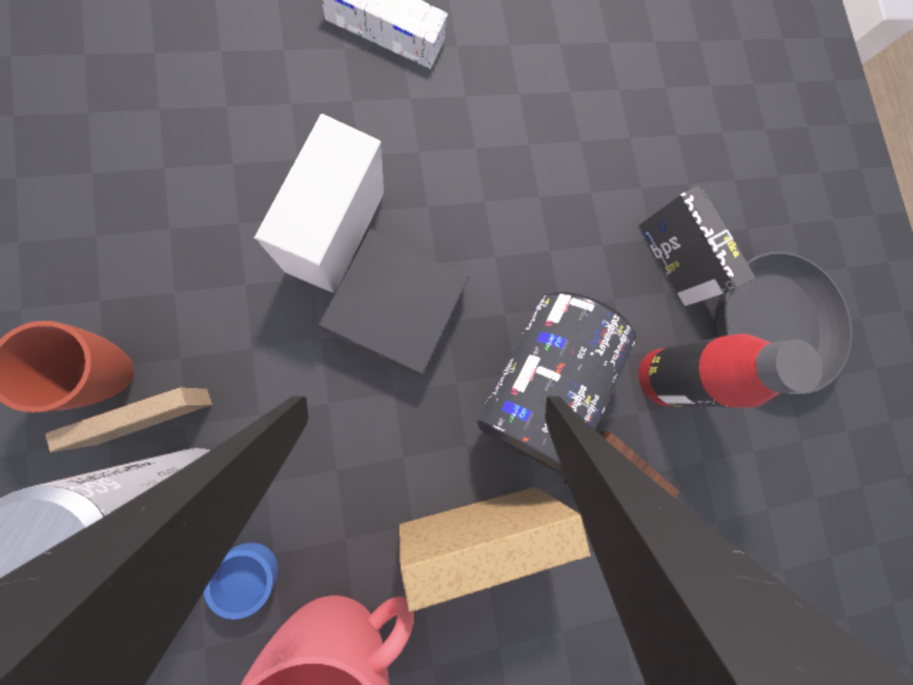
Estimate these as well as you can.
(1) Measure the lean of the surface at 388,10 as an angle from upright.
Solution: 89 degrees
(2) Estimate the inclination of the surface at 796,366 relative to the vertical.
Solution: 90 degrees
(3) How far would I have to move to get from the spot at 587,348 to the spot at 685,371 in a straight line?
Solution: 8.4 cm
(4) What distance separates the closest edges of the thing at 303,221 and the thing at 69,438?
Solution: 10.1 cm
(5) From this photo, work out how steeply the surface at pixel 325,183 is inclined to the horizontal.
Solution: 0 degrees
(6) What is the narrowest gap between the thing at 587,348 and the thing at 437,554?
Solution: 1.7 cm
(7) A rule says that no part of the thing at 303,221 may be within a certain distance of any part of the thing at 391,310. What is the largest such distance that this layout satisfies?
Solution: 0.6 cm
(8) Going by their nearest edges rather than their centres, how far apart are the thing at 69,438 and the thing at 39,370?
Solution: 0.9 cm
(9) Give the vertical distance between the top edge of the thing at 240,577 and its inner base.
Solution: 1.4 cm
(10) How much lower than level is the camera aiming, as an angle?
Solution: 78 degrees
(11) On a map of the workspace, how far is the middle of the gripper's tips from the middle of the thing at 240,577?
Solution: 15.8 cm
